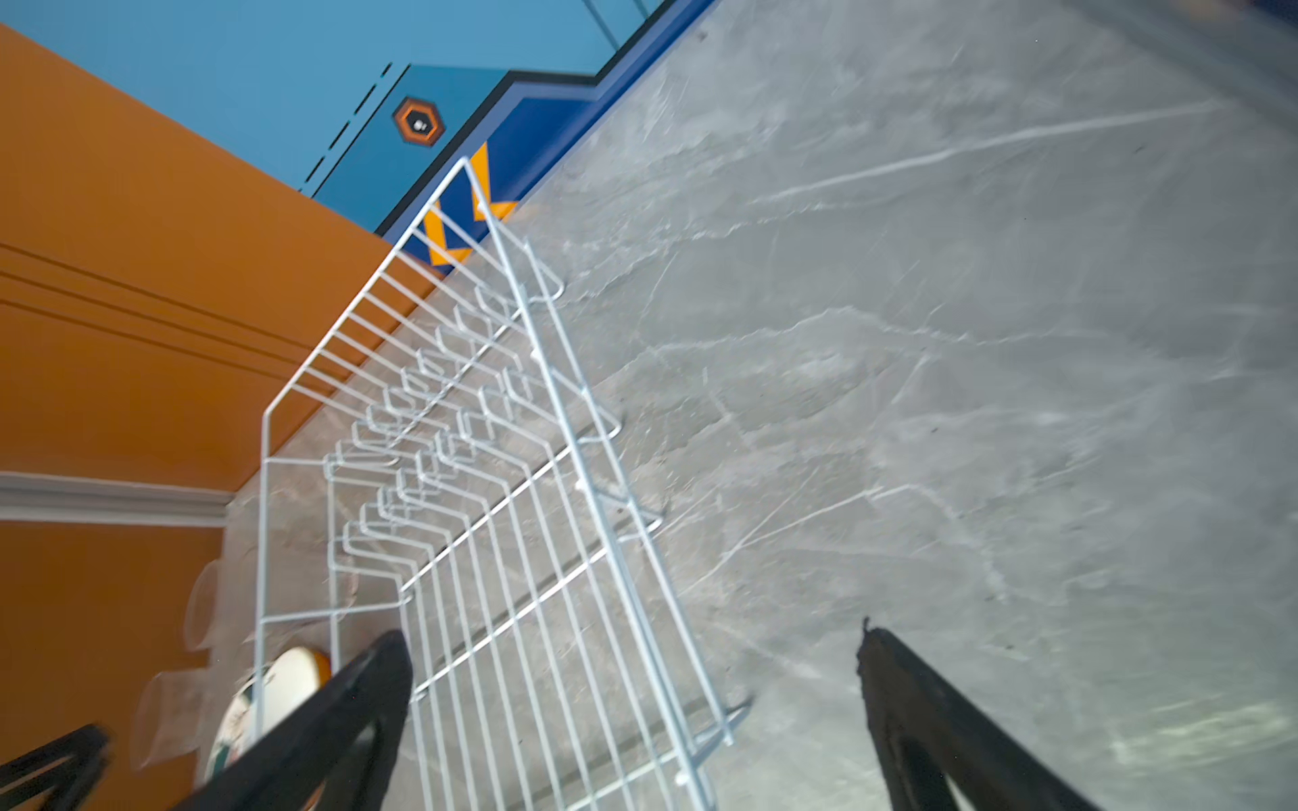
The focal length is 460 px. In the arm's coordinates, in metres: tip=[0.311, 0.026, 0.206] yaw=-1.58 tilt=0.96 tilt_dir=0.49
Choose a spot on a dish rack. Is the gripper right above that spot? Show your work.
Dish rack: at (489, 528)
Going straight down, the gripper lands at: (830, 596)
Gap right in the image ≈ -0.280 m
Gap up in the image ≈ 0.046 m
Image right, in the arm's axes = (cos(yaw), sin(yaw)) = (cos(-1.58), sin(-1.58)) = (-0.009, -1.000)
Image up, in the arm's axes = (-sin(yaw), cos(yaw)) = (1.000, -0.009)
Move = gap right × image right + gap up × image up = -0.280 × (-0.009, -1.000) + 0.046 × (1.000, -0.009) = (0.049, 0.280) m
Target = tip + move = (0.311, 0.026) + (0.049, 0.280) = (0.360, 0.306) m
Distance to move = √(0.049² + 0.280²) = 0.284 m
Lined up (within 0.02 m)? 0.284 ≥ 0.02, so no
